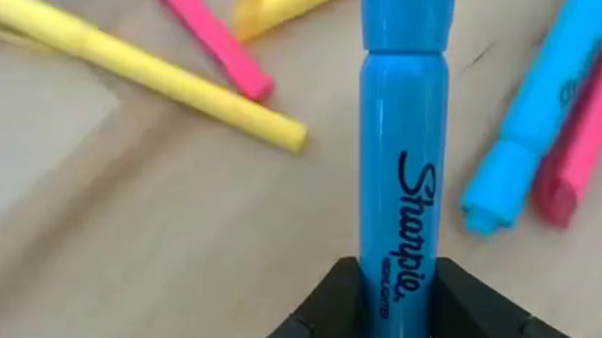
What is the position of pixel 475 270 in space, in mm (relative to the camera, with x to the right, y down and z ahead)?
(58, 34, 149)

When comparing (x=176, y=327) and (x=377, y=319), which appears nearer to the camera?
(x=377, y=319)

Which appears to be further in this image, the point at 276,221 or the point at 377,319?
the point at 276,221

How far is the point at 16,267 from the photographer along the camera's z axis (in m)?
0.155

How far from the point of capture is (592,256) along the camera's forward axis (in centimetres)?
14.7

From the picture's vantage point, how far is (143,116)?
160mm

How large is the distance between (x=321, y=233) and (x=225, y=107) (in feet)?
0.164

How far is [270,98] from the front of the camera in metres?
0.159

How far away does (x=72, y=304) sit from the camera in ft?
0.501

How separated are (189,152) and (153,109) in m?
0.018

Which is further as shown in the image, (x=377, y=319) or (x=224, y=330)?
(x=224, y=330)

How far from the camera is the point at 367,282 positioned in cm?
9.3

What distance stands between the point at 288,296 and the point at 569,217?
0.095 m

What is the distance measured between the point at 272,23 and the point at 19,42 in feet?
0.262

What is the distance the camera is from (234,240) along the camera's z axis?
0.153 metres

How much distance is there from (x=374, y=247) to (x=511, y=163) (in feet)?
0.231

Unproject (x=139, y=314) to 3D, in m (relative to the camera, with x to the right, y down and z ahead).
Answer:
(-0.051, 0.046, 0.151)

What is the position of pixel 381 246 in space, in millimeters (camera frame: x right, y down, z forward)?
(16, 15, 90)

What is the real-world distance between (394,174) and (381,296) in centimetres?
2.5

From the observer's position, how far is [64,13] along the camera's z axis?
158mm

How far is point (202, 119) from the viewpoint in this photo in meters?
0.159
